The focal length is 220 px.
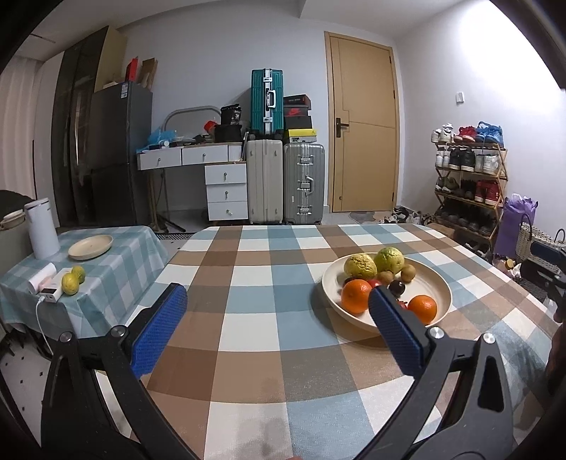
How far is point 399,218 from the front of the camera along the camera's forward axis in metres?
2.037

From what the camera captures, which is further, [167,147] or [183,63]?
[183,63]

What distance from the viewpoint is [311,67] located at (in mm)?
1916

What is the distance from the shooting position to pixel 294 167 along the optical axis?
1.732 m

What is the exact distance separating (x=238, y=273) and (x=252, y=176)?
4.790 ft

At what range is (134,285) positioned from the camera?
627 mm

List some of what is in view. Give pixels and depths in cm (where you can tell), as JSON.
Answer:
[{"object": "white kettle", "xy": [41, 228]}, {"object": "side table", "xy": [117, 262], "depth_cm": 53.8}, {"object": "empty cream plate", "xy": [90, 247]}]

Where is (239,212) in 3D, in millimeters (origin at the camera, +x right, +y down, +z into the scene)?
(-322, -79, 1825)

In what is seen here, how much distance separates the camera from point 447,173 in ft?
4.831

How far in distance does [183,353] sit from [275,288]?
6.63 inches

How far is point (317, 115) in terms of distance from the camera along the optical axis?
209.0cm

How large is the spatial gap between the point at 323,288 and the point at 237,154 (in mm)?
1639

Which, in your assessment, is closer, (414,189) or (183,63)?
(183,63)

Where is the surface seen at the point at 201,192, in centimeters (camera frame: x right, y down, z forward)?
(-80.0, -30.8, 216.6)

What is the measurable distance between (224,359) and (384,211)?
8.879 feet

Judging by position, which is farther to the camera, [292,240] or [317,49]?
[317,49]

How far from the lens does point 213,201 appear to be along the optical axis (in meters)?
1.770

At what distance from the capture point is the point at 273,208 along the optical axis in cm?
183.2
